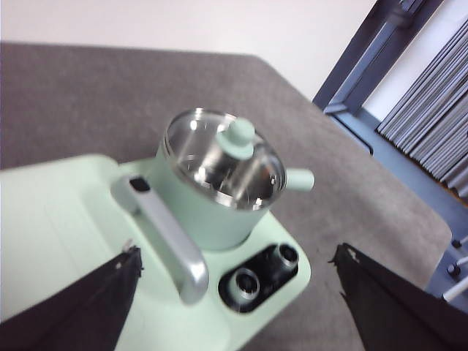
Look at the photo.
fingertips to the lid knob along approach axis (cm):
25.6
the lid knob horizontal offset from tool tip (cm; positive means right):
-0.6
